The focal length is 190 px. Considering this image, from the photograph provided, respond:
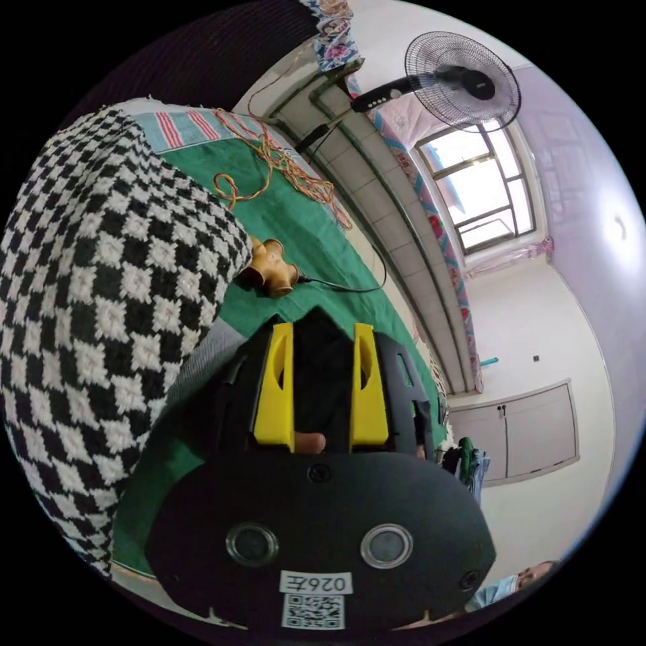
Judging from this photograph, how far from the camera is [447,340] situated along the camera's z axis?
5.360 feet

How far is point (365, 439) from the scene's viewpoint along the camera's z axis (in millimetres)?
62

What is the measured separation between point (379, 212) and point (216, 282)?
1.206 meters

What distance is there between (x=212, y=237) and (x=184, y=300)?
5.1 centimetres

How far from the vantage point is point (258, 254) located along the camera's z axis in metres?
0.246

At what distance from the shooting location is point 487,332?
8.104 feet

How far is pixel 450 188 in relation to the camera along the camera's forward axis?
219.9 centimetres

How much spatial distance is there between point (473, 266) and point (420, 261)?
287.6 centimetres

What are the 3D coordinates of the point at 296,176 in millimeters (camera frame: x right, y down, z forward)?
(-75, -385, 385)

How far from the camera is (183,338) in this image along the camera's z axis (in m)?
0.082

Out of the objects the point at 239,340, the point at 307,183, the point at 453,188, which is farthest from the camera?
the point at 453,188

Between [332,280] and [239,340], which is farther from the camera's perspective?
[332,280]

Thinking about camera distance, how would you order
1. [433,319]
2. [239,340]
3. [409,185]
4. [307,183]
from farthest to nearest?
1. [433,319]
2. [409,185]
3. [307,183]
4. [239,340]

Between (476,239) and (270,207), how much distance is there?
403.9cm

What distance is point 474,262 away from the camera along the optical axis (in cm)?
284.1

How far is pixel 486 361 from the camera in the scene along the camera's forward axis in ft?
7.203

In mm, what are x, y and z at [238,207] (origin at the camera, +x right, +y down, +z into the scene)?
(-155, -215, 275)

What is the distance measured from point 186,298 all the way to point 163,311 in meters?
0.015

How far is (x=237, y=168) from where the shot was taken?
269mm

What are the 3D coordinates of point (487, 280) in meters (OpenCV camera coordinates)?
(3.242, -0.977, 2.909)

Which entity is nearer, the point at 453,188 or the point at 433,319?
the point at 433,319

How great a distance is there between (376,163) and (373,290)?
0.859 m

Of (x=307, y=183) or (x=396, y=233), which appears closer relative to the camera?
(x=307, y=183)
